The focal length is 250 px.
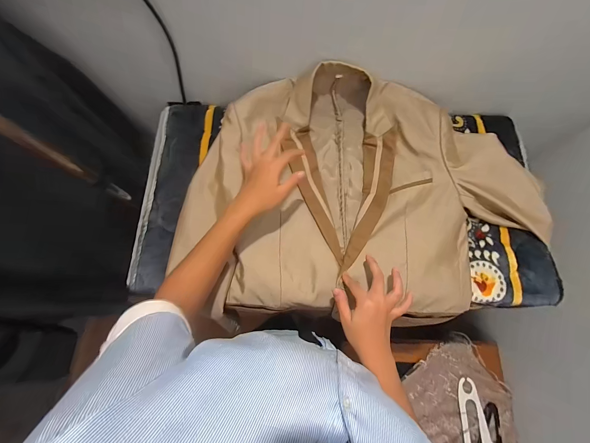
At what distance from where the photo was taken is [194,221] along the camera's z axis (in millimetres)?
473

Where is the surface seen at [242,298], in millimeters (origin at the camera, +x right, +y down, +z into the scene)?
(-95, 138, 453)

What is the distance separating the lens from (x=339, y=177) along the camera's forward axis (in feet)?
1.676

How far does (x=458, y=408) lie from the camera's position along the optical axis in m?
0.782

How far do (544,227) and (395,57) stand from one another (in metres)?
0.414

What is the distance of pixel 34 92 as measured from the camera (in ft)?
1.296

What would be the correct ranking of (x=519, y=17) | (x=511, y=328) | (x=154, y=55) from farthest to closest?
1. (x=511, y=328)
2. (x=154, y=55)
3. (x=519, y=17)

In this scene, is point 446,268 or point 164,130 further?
point 164,130

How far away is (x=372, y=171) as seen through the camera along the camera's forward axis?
1.664 feet

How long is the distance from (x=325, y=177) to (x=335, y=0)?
291 mm

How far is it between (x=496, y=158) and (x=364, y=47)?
0.320m

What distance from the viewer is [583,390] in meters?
0.453

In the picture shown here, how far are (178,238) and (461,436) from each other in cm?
99.4

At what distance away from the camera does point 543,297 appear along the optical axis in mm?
443

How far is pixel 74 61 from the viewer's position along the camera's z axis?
0.473m

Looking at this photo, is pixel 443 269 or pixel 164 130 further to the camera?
pixel 164 130

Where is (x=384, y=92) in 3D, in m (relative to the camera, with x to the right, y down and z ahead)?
(0.176, -0.253, 0.492)

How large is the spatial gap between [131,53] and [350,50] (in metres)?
0.453

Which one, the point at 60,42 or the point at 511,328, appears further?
the point at 511,328

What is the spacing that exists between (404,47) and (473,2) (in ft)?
0.330

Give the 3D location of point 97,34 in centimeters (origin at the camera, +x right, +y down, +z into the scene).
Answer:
(-36.9, -34.8, 46.8)

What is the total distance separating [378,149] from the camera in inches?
20.73

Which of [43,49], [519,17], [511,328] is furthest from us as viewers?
[511,328]
